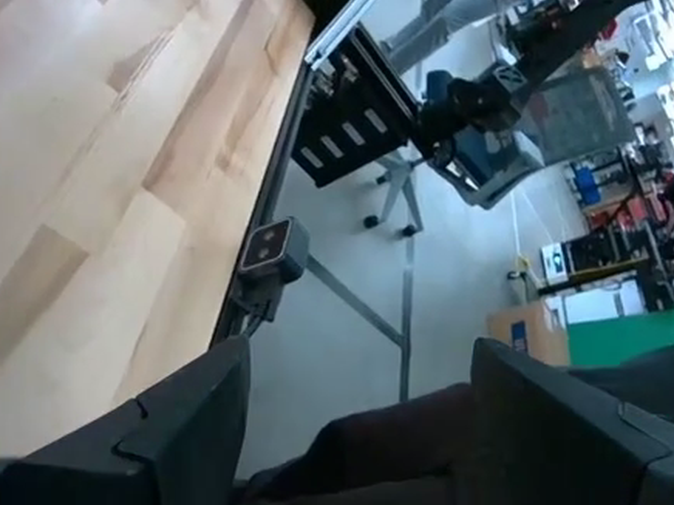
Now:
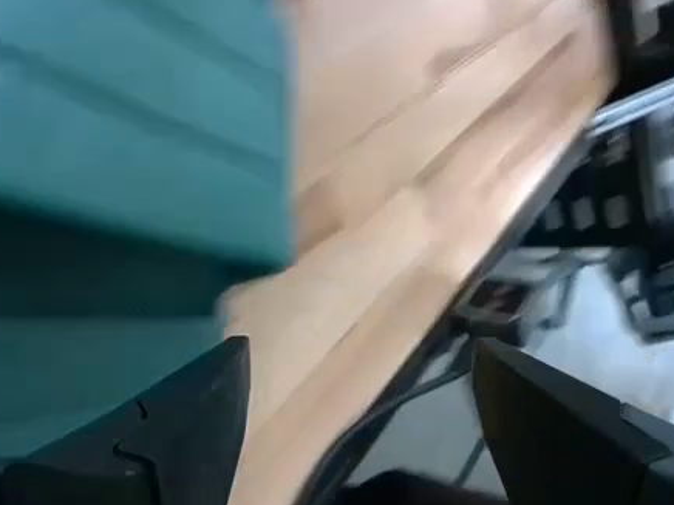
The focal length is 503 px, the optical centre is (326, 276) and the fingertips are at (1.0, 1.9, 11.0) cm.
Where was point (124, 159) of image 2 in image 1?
out of view
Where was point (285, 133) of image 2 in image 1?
out of view
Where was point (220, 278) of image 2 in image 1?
out of view
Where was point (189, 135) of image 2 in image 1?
out of view
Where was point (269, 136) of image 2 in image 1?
out of view
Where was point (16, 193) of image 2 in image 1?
out of view
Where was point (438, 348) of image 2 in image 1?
[240, 307]
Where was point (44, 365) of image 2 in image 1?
out of view
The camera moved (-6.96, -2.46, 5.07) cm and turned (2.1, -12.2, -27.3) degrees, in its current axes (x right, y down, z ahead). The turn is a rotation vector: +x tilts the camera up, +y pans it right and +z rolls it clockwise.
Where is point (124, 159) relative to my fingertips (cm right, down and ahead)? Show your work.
Same point in image 1: out of view, so can't triangulate
Estimated depth ≈ 11.2 cm
Right of the camera = (x - centre x) · depth / focal length = (124 - 326) · 11.2 / 503 = -4.5 cm
Down from the camera = (y - centre y) · depth / focal length = (159 - 276) · 11.2 / 503 = -2.6 cm
Offset = (right, down, depth) - fingertips = (-4.5, -2.6, 11.2) - (1.0, 1.9, 11.0) = (-5.5, -4.5, 0.2) cm
Is that point where the fingertips would close? no
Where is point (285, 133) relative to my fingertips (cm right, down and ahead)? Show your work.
Same point in image 1: out of view, so can't triangulate
Estimated depth ≈ 15.0 cm
Right of the camera = (x - centre x) · depth / focal length = (285 - 326) · 15.0 / 503 = -1.2 cm
Down from the camera = (y - centre y) · depth / focal length = (133 - 276) · 15.0 / 503 = -4.3 cm
Offset = (right, down, depth) - fingertips = (-1.2, -4.3, 15.0) - (1.0, 1.9, 11.0) = (-2.2, -6.2, 4.0) cm
Is that point where the fingertips would close? no
